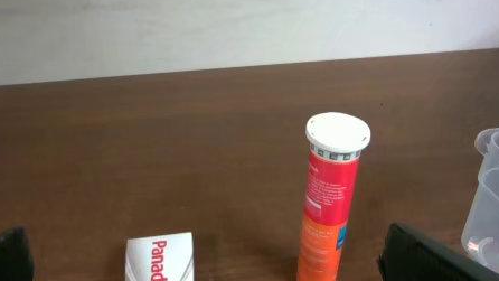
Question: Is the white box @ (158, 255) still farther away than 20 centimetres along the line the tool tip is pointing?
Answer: no

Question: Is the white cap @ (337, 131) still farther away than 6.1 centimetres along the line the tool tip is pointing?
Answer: yes

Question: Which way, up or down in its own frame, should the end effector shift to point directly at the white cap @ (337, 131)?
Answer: down

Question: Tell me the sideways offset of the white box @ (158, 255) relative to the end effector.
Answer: left: 3.6 centimetres

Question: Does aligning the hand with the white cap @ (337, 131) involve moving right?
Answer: yes

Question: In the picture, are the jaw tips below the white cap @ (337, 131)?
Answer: yes

